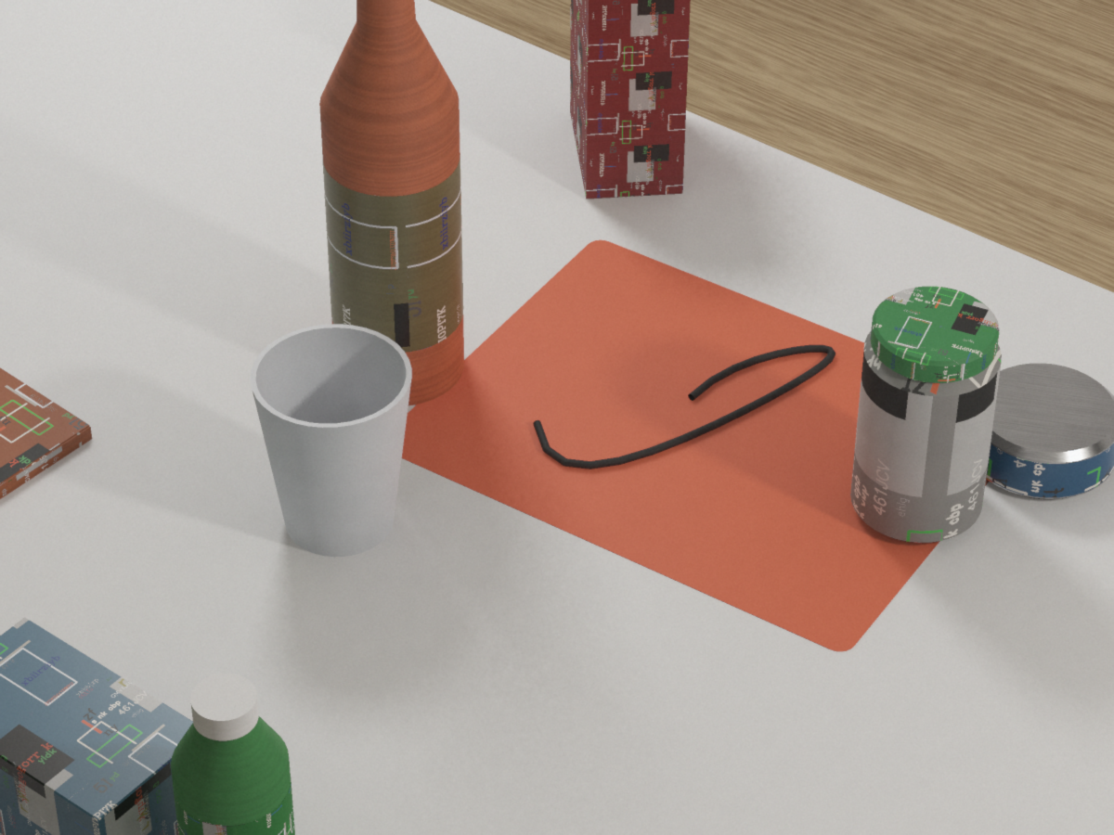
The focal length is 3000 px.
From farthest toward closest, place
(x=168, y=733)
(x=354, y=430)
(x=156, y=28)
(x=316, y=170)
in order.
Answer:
(x=156, y=28)
(x=316, y=170)
(x=354, y=430)
(x=168, y=733)

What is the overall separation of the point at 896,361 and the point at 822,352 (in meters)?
0.201

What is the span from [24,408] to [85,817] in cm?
36.6

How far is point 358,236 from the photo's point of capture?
1653 mm

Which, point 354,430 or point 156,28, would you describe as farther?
point 156,28

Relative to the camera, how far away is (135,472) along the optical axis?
5.527 ft

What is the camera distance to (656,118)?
1.846m

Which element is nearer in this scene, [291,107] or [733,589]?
[733,589]

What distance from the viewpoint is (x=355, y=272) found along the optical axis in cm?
167.2

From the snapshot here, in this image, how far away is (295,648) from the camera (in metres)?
1.580

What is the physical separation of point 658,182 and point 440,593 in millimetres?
381

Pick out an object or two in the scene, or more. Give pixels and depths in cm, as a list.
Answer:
- can (1051,432): 166.0 cm
- bottle (231,765): 136.2 cm

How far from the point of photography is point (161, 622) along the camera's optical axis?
159.4 centimetres

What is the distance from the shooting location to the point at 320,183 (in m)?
1.893

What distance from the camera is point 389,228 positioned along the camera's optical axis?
164.5 centimetres

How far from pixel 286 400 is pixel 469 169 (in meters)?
0.327

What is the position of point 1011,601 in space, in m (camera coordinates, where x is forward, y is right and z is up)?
(1.609, 0.243, -0.099)

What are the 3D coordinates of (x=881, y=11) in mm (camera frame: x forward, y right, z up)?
(3363, 363, 455)
